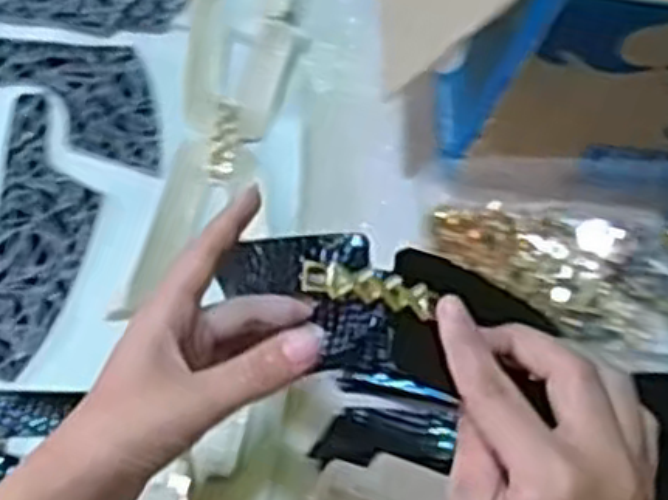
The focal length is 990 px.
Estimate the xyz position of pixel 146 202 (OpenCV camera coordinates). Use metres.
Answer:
(-0.116, -0.029, 0.607)

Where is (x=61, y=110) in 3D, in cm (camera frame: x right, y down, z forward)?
(-17.4, -8.9, 61.7)

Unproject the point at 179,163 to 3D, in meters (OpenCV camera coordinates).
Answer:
(-0.097, -0.054, 0.620)

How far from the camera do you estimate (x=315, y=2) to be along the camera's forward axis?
2.308 ft

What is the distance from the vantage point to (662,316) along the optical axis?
614 mm

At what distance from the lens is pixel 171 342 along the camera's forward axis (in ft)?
1.345

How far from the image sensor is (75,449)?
1.240 feet

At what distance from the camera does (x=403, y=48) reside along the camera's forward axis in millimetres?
576

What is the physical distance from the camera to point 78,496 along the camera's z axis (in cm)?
37.5

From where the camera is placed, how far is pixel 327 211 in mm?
637

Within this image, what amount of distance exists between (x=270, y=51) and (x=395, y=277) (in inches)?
12.13

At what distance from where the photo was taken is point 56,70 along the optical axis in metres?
0.631

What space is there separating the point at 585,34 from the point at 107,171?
0.276m

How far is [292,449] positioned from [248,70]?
0.824 feet

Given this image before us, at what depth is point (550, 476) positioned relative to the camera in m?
0.372

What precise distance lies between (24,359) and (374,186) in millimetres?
241
